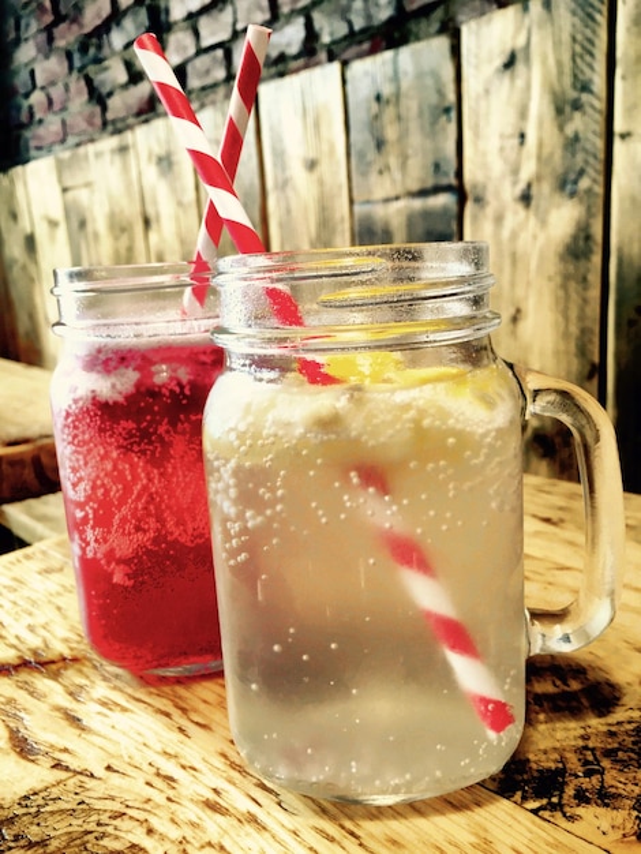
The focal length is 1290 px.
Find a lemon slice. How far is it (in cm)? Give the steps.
Location: (386, 370)
Edges: (325, 364), (463, 375)
Span in pixels = sqrt((463 - 325)**2 + (375 - 364)**2) = 138 px
Real span ~ 3.5 cm
Distance = focal length * real span / span in pixels = 1290 * 3.5 / 138 = 32.7 cm
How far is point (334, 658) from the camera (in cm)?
33.2
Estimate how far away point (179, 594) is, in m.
0.40
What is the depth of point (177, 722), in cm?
38.3
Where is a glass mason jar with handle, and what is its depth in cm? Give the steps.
Location: (383, 521)
Edges: (367, 247), (400, 800)
Span in pixels = sqrt((400 - 367)**2 + (800 - 247)**2) = 554 px
Real span ~ 14.2 cm
Distance = focal length * real span / span in pixels = 1290 * 14.2 / 554 = 33.1 cm
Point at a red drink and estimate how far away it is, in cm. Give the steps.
Location: (139, 482)
Edges: (120, 280), (156, 673)
Span in pixels = sqrt((156 - 120)**2 + (673 - 280)**2) = 395 px
Real span ~ 12.0 cm
Distance = focal length * real span / span in pixels = 1290 * 12.0 / 395 = 39.2 cm
